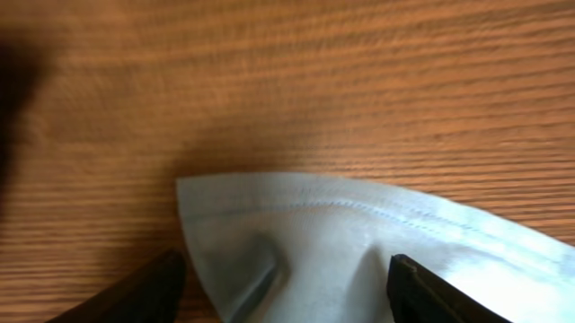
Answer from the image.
The real-world distance between the spot at pixel (377, 277) and the spot at pixel (468, 106) is approximately 3.5 inches.
The actual distance between the spot at pixel (389, 169) and the spot at pixel (227, 271) is close to 3.1 inches.
The segment joining the spot at pixel (127, 24) and the spot at pixel (338, 118) has a length of 4.3 inches.
